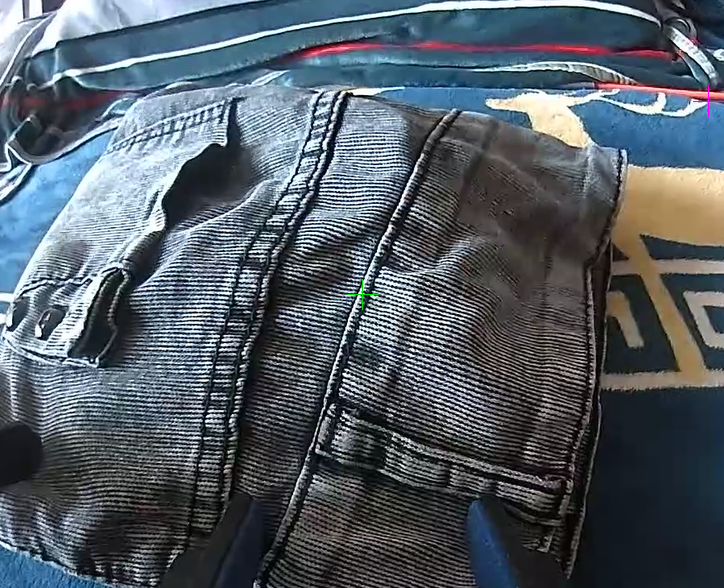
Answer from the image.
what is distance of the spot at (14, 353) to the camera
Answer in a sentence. The distance from the camera to the spot at (14, 353) is 14.5 cm.
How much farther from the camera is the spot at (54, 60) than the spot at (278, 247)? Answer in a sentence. How much farther the spot at (54, 60) is than the spot at (278, 247) from the camera: 28.1 cm.
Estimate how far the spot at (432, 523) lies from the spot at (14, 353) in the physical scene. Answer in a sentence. The distance of the spot at (14, 353) from the spot at (432, 523) is about 15.2 cm.
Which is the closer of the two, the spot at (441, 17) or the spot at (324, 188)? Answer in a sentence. Weighing the spot at (441, 17) against the spot at (324, 188) for camera distance, the nearer is the spot at (324, 188).
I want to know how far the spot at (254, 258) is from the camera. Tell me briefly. The camera depth at the spot at (254, 258) is 13.7 cm.
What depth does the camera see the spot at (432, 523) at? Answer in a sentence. In this image, the depth of the spot at (432, 523) is roughly 10.8 cm.
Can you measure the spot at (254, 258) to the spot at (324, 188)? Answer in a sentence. The distance from the spot at (254, 258) to the spot at (324, 188) is 3.0 cm.
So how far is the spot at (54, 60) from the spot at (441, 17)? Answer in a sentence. The distance separating the spot at (54, 60) and the spot at (441, 17) is roughly 39.7 cm.
